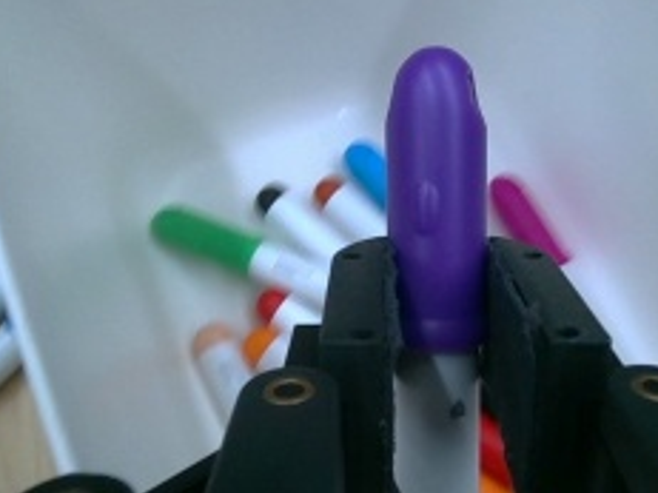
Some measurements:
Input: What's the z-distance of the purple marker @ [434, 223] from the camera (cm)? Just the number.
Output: 9.8
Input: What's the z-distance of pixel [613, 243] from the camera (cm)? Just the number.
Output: 23.3
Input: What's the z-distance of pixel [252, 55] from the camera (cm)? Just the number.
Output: 23.5
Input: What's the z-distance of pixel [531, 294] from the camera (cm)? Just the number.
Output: 8.3
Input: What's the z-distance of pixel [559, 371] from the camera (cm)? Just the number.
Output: 7.1
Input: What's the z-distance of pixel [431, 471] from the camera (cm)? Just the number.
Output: 10.1
